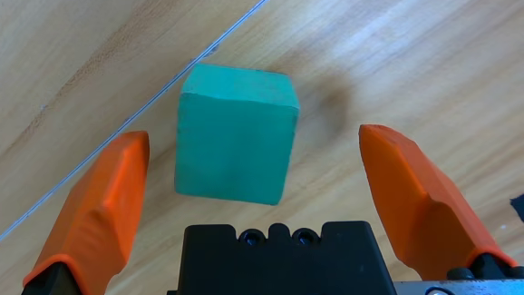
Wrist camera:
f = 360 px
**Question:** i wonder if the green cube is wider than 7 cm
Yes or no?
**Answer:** no

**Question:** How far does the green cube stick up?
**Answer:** 4.2 cm

